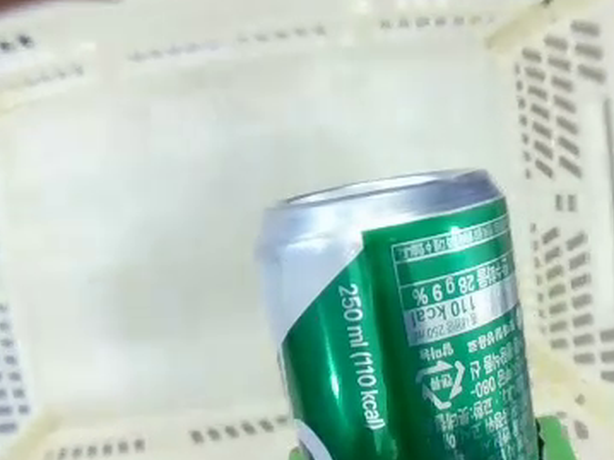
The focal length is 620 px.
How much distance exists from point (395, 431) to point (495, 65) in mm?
369

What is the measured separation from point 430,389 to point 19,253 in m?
0.398

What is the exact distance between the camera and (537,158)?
0.369 meters

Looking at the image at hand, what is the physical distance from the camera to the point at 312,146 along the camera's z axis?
0.424m

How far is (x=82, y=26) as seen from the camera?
0.901 ft

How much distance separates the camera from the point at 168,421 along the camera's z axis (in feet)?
1.361

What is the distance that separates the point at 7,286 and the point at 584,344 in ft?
1.271

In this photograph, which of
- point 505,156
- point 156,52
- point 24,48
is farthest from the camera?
point 505,156

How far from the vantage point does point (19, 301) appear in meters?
0.421

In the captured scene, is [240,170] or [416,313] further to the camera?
[240,170]

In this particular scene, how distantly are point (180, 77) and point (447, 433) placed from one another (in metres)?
0.366

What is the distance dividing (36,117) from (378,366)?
39.3 centimetres

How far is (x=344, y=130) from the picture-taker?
1.391 feet

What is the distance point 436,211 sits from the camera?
0.103 metres

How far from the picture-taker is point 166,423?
41.0 cm

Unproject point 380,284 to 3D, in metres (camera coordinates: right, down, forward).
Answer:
(0.012, 0.009, 0.103)

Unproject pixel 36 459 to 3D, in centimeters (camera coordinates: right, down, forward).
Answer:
(-18.7, 14.5, 37.0)

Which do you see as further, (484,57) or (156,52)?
(484,57)

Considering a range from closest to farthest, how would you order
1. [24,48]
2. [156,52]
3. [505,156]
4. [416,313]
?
[416,313], [24,48], [156,52], [505,156]

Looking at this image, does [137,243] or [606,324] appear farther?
[137,243]

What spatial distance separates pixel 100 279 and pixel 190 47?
0.579 feet

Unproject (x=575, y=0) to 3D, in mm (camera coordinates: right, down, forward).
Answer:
(135, -125, 289)

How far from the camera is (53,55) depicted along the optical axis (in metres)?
0.313
